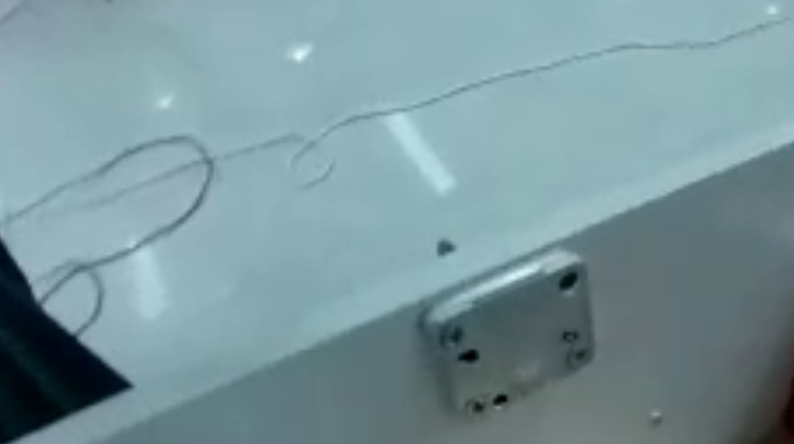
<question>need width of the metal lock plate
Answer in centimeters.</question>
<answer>4.4</answer>
